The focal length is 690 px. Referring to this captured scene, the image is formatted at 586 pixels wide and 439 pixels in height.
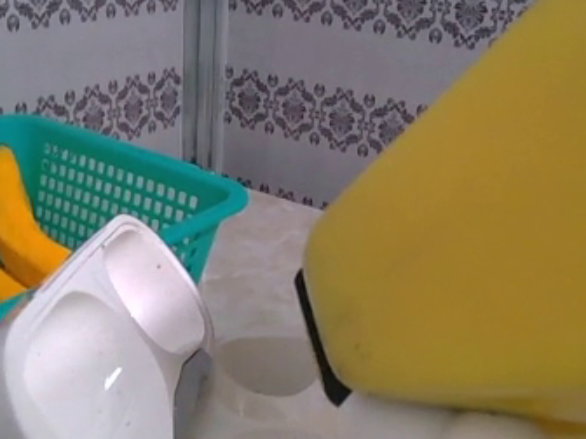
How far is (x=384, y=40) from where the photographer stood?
2.311 ft

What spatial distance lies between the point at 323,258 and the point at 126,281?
36 mm

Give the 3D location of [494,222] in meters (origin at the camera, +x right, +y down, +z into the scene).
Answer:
(0.014, 0.000, 0.049)

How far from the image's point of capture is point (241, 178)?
0.851 m

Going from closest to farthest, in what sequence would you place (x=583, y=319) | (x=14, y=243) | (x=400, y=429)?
(x=583, y=319)
(x=400, y=429)
(x=14, y=243)

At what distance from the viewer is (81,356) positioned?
0.064 metres

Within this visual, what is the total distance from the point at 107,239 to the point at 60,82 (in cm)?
61.2

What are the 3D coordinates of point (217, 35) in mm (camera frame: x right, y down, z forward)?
(-87, -210, 787)

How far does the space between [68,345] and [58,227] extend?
0.522m

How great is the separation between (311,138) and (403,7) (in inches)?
6.97

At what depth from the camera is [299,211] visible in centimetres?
69.9

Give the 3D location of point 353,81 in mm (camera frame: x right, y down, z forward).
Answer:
(63, -147, 735)

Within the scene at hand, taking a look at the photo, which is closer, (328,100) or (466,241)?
(466,241)

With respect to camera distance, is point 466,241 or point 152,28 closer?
point 466,241

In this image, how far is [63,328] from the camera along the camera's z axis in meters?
0.065

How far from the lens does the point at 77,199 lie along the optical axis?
544 mm

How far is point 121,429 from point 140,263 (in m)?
0.034

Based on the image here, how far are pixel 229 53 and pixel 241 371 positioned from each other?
29.17 inches

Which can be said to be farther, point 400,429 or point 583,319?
point 400,429

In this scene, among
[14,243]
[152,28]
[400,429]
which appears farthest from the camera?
[152,28]

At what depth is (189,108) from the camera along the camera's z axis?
82.2 centimetres

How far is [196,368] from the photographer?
0.085 meters

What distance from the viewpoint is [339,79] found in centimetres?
74.3
